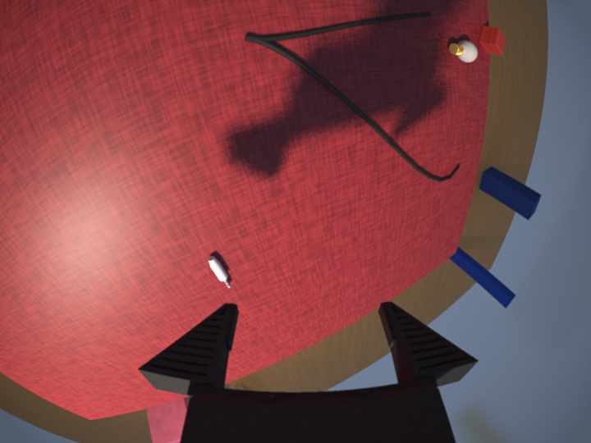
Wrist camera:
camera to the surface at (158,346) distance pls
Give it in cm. About 22.9 cm.
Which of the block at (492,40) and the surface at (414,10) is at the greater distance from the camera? The block at (492,40).
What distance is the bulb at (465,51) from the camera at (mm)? About 171 mm.
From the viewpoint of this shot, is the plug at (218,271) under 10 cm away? Nope.
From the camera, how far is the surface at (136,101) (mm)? About 118 mm.
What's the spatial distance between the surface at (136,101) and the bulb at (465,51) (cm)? About 28.1 cm.
